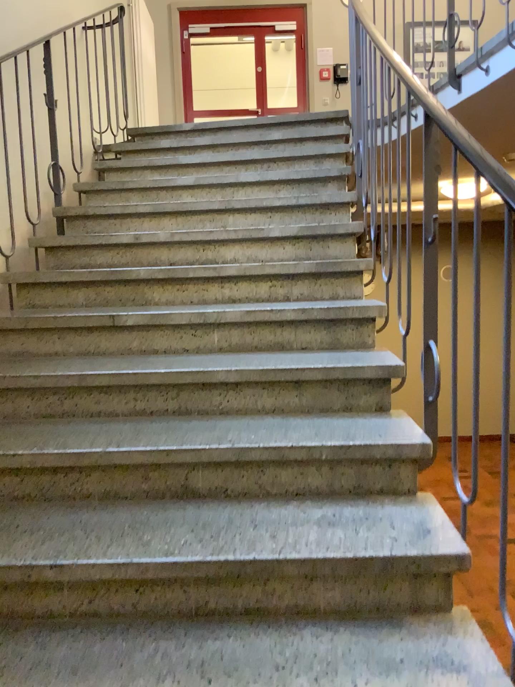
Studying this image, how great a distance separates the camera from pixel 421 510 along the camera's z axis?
1.52 meters

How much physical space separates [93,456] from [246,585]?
1.87ft

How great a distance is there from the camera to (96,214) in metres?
3.04

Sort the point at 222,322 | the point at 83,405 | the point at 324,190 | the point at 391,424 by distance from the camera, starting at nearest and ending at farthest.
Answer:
the point at 391,424
the point at 83,405
the point at 222,322
the point at 324,190

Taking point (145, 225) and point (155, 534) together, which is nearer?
point (155, 534)

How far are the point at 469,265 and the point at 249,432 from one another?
2.55 feet

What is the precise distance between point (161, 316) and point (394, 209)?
97 centimetres

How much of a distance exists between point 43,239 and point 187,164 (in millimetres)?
1149

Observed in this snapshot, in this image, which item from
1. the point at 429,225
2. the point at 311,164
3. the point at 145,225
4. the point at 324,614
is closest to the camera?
the point at 324,614

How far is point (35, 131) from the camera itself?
284cm

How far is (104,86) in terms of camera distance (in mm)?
3965

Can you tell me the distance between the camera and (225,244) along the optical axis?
2676 mm

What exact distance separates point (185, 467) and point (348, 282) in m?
1.13

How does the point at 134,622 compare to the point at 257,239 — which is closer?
the point at 134,622

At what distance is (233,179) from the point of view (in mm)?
3334

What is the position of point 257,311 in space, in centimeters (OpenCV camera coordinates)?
(0, -9, 216)

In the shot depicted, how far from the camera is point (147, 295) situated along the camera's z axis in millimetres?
2467

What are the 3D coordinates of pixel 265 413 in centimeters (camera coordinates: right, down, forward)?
(3, 25, 186)

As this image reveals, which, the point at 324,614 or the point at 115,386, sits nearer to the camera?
the point at 324,614

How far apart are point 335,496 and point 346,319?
29.7 inches

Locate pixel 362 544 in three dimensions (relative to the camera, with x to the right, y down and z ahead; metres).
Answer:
(0.25, 0.49, 1.34)

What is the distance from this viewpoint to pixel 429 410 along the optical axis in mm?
1643

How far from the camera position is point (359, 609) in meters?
1.35
